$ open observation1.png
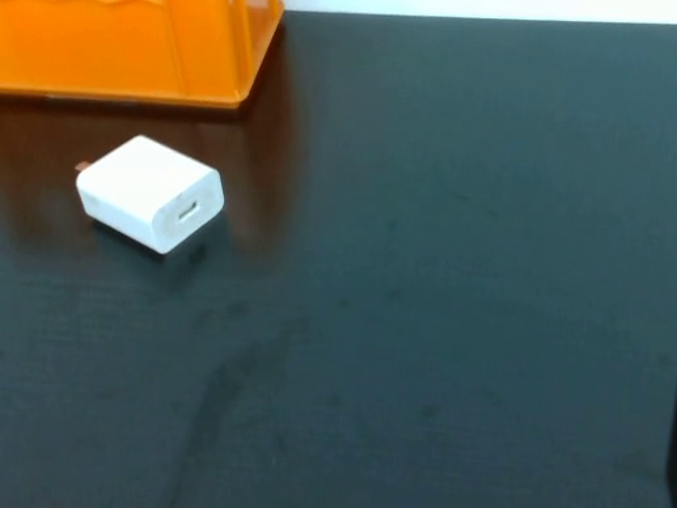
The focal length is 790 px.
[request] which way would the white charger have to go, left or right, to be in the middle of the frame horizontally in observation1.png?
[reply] Right.
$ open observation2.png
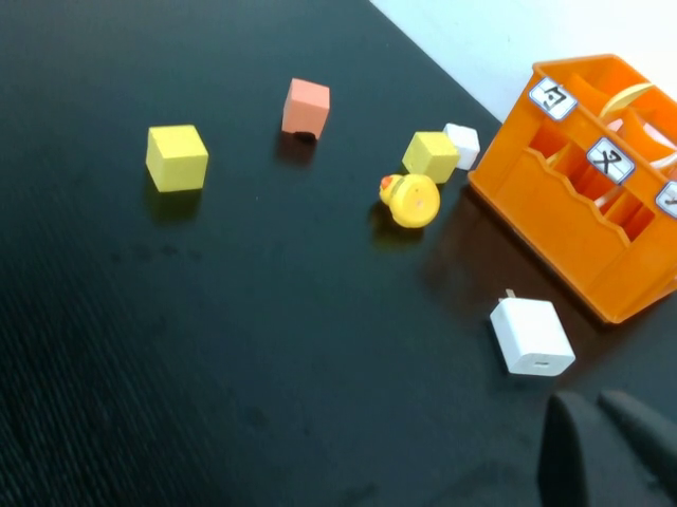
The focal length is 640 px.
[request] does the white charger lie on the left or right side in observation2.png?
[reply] Right.
